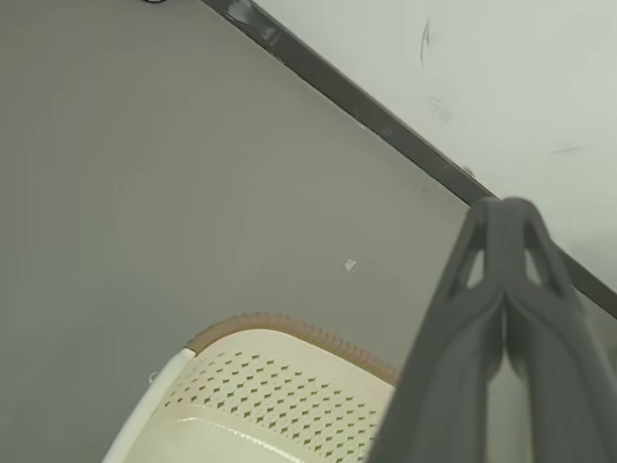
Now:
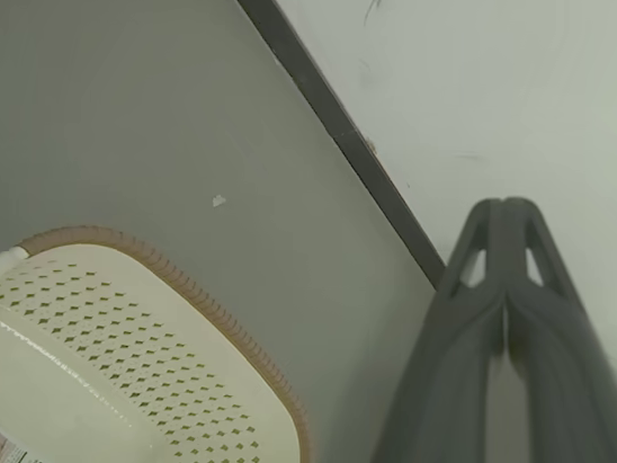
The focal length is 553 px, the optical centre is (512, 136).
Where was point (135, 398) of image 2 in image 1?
[330, 456]
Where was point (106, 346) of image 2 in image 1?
[291, 416]
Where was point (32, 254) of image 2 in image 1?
[198, 351]
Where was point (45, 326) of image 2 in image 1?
[237, 413]
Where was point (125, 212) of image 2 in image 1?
[274, 297]
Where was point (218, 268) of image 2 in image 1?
[369, 323]
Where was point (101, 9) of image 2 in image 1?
[201, 132]
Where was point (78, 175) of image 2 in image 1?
[226, 277]
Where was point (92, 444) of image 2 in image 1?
out of view
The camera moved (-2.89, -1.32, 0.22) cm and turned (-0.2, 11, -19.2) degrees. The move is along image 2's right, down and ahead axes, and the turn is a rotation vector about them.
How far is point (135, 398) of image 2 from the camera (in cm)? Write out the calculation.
Match in image 1: (330, 456)
Lens distortion: too large to triangulate
Depth: about 43.5 cm
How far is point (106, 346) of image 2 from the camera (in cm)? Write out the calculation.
Match in image 1: (291, 416)
Lens distortion: too large to triangulate
Depth: about 40.7 cm
